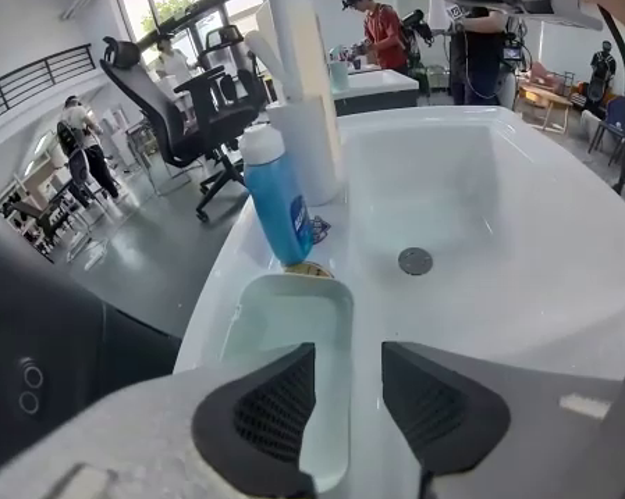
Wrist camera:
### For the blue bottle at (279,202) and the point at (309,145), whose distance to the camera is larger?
point at (309,145)

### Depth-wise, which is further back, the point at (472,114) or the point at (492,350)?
point at (472,114)

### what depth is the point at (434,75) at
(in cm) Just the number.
230.1

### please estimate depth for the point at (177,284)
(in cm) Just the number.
104.3

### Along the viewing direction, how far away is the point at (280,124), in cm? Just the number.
17.1

